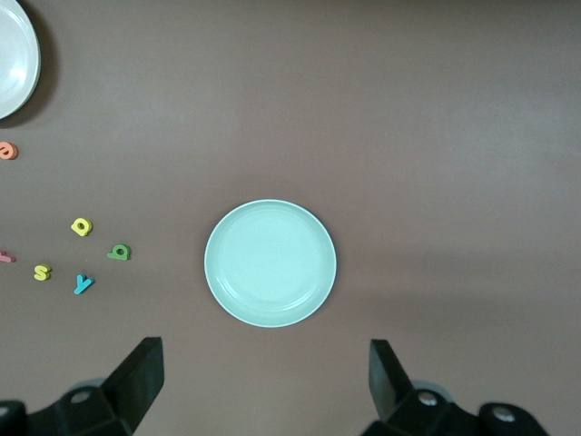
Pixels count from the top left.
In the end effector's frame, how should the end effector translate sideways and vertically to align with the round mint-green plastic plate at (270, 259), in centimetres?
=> left by 2.0 and down by 4.7
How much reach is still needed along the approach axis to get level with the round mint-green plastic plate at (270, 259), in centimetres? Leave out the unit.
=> 38.3
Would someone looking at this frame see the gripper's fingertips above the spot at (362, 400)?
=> yes
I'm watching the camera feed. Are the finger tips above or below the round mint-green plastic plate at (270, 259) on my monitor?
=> below
